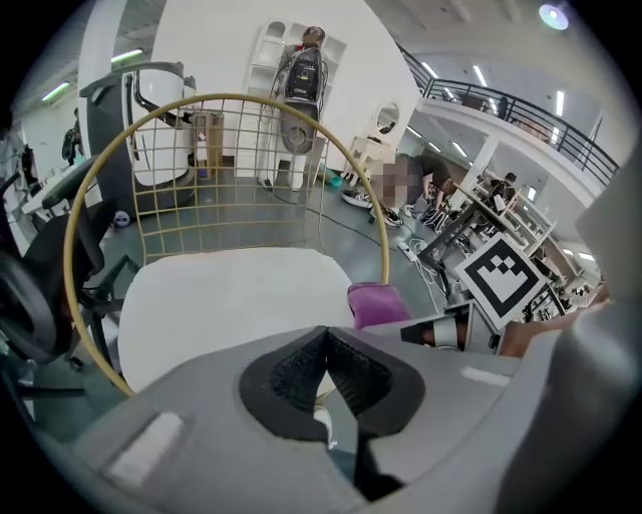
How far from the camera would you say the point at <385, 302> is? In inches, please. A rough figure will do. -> Approximately 7 inches.
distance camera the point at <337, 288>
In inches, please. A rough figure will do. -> Approximately 11 inches.
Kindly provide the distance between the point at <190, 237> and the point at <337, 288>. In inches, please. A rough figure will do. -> Approximately 39 inches.
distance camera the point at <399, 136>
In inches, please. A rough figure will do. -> Approximately 88 inches.
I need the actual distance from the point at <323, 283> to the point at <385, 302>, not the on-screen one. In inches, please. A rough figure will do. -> Approximately 5 inches.
